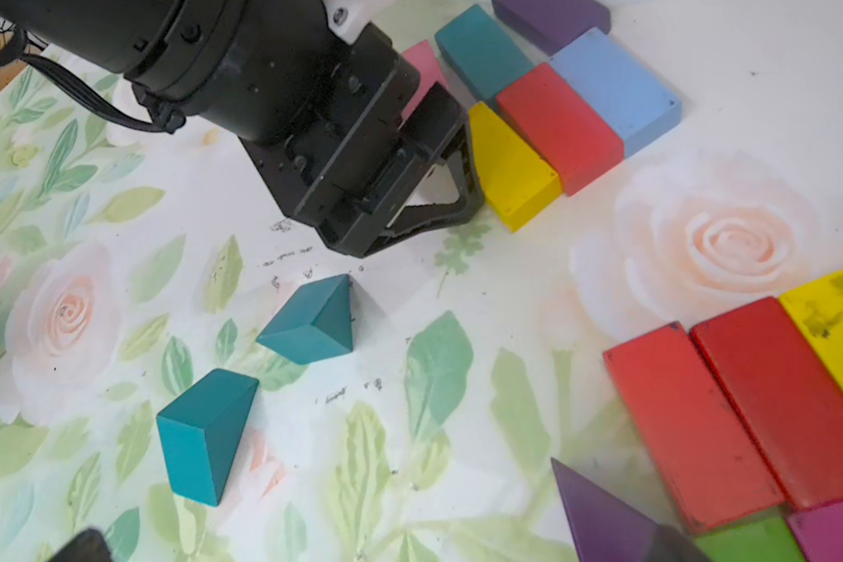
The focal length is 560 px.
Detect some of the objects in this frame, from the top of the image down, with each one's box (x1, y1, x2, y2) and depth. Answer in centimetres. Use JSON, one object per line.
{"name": "light blue block", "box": [434, 6, 533, 105], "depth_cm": 30.1}
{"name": "light blue block", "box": [548, 30, 682, 159], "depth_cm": 24.9}
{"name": "red block", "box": [496, 65, 625, 195], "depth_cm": 25.2}
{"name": "yellow block", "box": [469, 103, 563, 232], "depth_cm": 25.4}
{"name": "teal block", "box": [257, 275, 353, 364], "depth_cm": 24.8}
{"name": "red block", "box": [604, 324, 784, 532], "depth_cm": 18.1}
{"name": "teal block", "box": [157, 369, 258, 507], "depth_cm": 24.8}

